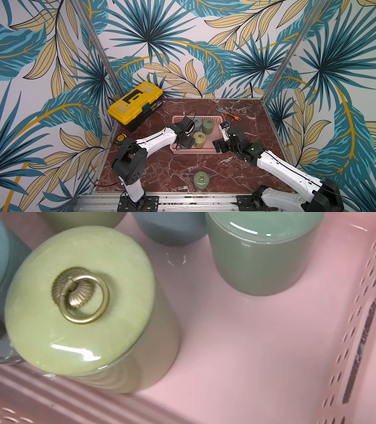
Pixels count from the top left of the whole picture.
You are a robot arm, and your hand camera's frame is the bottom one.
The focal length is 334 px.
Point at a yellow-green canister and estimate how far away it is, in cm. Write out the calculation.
Pixel: (77, 313)
Edges: (76, 379), (118, 232)
Apparent span = sqrt((118 - 76)^2 + (379 - 232)^2) = 153 px
Physical span: about 7.7 cm
Distance from the camera = focal length * physical span / apparent span = 334 * 7.7 / 153 = 16.8 cm
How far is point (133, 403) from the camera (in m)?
0.244
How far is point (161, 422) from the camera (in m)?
0.240
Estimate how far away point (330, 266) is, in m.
0.274
